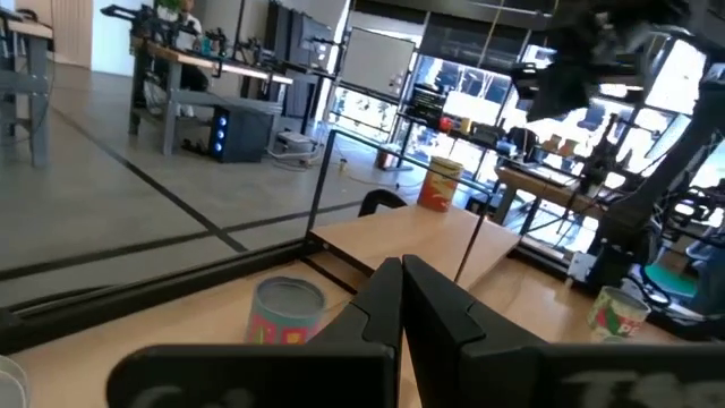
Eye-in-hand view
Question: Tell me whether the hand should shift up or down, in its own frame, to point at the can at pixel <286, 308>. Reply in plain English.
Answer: Move down.

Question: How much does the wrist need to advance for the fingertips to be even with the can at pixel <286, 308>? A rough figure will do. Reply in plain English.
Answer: Something like 0.17 m.

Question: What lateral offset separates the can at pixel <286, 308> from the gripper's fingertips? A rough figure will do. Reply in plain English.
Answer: About 0.08 m to the left.

